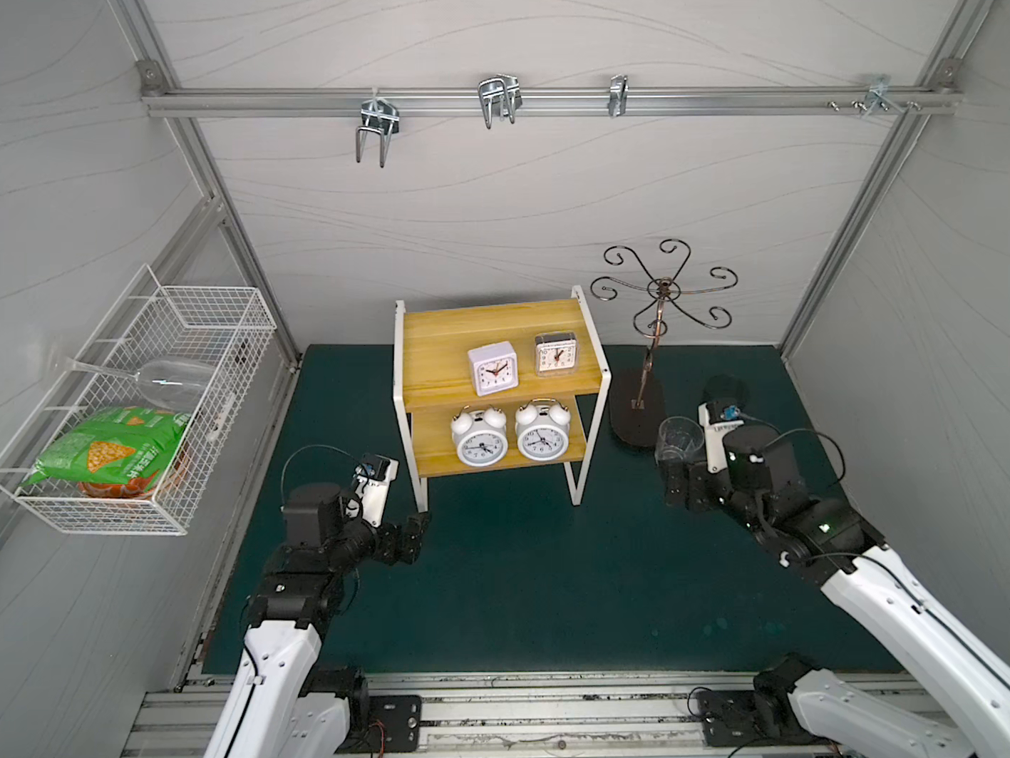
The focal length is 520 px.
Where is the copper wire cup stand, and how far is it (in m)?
(637, 395), 1.092 m
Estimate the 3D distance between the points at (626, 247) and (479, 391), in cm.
42.7
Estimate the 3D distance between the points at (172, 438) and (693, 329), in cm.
73.0
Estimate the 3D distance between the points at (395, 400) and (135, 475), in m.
0.286
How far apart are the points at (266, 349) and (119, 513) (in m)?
0.310
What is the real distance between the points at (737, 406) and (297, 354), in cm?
100.7
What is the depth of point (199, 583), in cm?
92.3
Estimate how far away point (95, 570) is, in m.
0.677
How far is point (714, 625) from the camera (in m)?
0.843
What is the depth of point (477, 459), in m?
0.825
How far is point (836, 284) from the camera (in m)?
1.105
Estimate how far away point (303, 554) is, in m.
0.591
